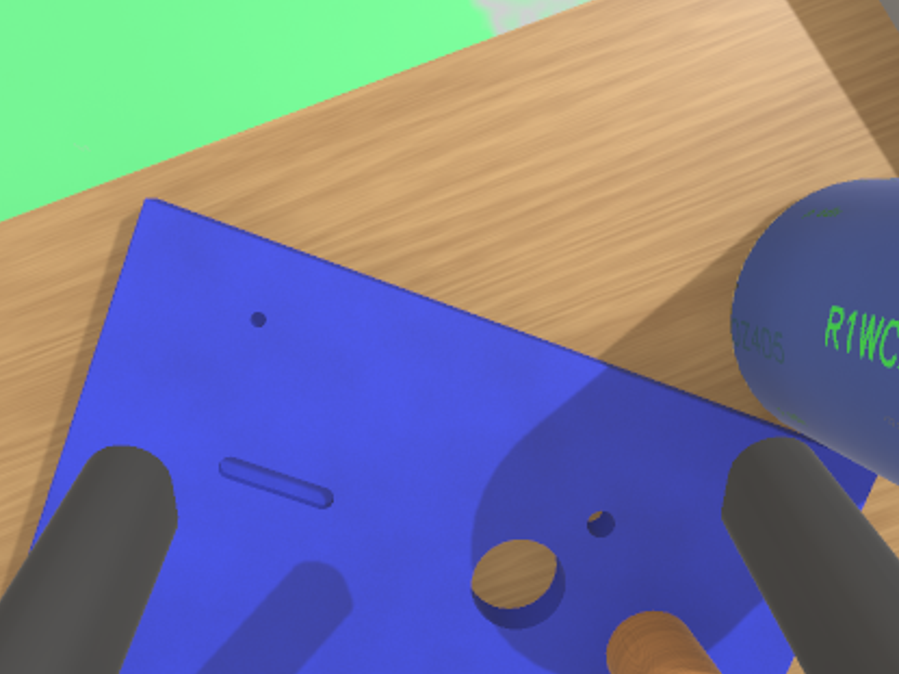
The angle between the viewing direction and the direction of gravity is 12°.
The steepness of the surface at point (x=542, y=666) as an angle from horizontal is 0°.
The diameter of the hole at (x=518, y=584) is 27 millimetres.
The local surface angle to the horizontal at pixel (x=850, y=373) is 90°.
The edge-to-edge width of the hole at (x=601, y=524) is 8 millimetres.
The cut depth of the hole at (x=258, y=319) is 4 millimetres.
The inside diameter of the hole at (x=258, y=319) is 4 millimetres.
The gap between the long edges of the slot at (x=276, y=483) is 6 millimetres.
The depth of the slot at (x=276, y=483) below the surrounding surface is 3 millimetres.
